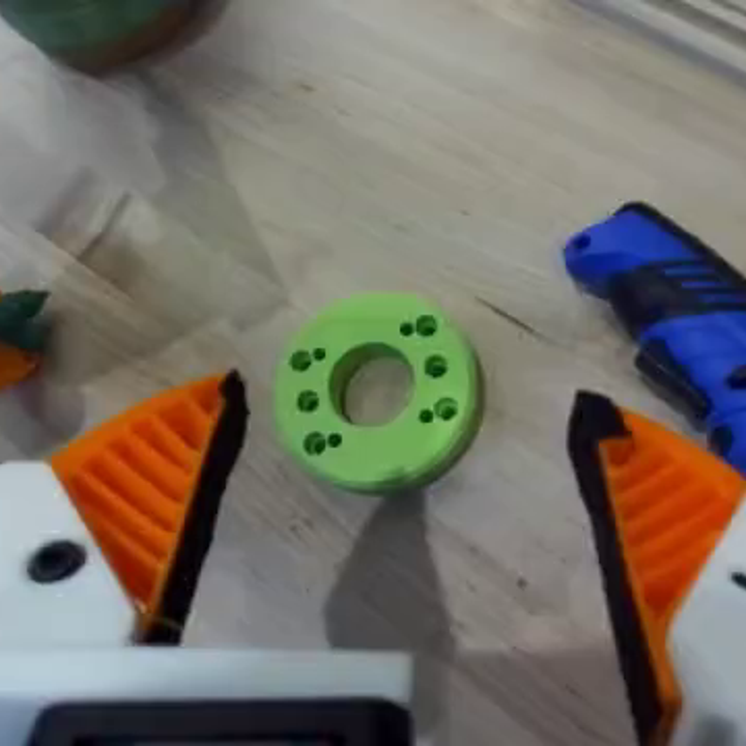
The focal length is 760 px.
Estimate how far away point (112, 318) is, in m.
0.386
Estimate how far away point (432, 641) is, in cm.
30.2
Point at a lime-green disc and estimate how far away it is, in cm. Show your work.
Position in the image: (390, 456)
Opposite edges: (274, 393), (479, 393)
Size in pixels = 479 - 274 = 205 px
Physical size ≈ 8.9 cm
Depth = focal length * physical size / size in pixels = 760 * 8.9 / 205 = 33.0 cm
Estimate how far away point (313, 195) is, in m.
0.383
